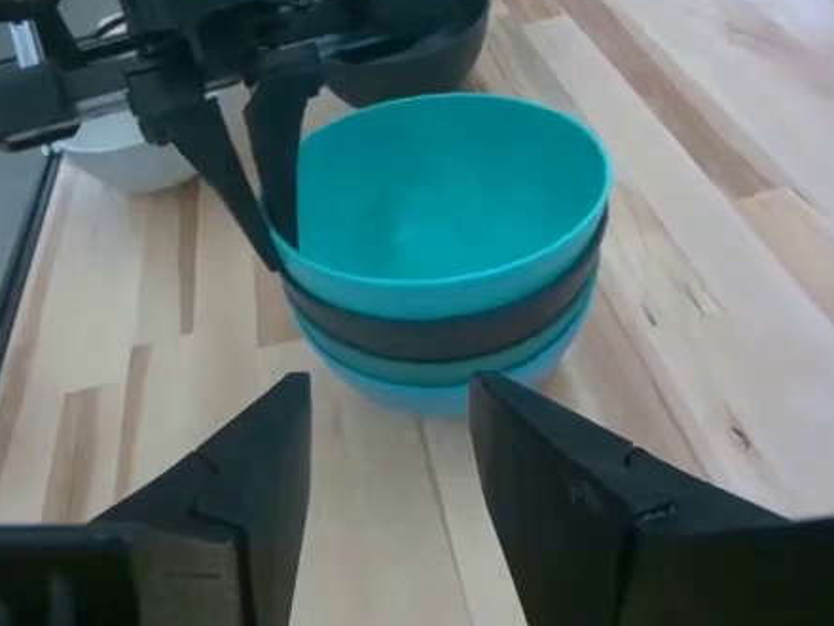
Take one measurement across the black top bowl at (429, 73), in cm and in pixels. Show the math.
Real size ≈ 12.9 cm
Edges: (351, 103), (488, 7)
Apparent size = √((488 − 351)² + (103 − 7)²) = 167 px
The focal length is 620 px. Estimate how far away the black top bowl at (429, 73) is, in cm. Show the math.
Depth = focal length × real size / apparent size = 620 × 12.9 / 167 = 47.9 cm
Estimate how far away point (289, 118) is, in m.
0.254
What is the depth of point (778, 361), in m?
0.312
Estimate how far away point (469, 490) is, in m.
0.304
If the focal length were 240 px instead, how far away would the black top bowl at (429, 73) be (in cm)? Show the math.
Depth = focal length × real size / apparent size = 240 × 12.9 / 167 = 18.5 cm
